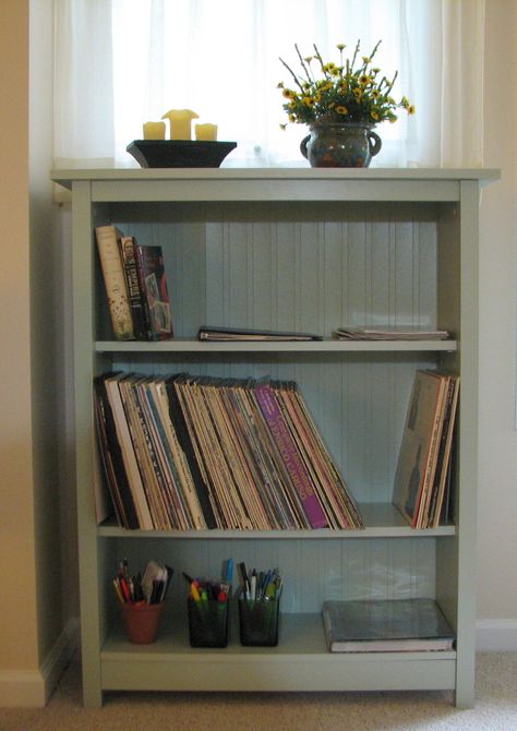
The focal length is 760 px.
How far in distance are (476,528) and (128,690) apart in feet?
2.65

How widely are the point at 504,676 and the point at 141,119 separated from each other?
1.53 m

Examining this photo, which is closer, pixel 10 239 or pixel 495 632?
pixel 10 239

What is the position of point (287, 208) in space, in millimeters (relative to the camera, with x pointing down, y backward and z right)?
(-362, -1758, 67)

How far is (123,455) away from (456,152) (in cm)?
100

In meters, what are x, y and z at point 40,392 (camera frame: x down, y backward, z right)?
(0.06, -1.65, -0.47)

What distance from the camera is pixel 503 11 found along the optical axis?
1773 millimetres

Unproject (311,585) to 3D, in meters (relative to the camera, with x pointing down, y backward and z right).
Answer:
(0.53, -1.82, 0.13)

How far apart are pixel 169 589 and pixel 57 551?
0.28 meters

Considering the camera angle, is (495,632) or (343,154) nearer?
(343,154)

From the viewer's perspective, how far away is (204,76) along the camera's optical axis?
1758 mm

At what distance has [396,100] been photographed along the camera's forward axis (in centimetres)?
175

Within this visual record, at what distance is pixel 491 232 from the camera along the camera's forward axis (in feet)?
5.89

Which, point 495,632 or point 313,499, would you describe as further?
point 495,632

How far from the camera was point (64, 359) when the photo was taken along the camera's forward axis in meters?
1.83

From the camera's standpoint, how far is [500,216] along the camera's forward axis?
179 centimetres

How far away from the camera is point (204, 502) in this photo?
1.56 m

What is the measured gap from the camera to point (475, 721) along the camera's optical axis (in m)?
1.54

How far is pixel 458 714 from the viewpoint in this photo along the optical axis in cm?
158

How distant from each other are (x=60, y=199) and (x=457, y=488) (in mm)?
1092

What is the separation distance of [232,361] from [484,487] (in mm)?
681
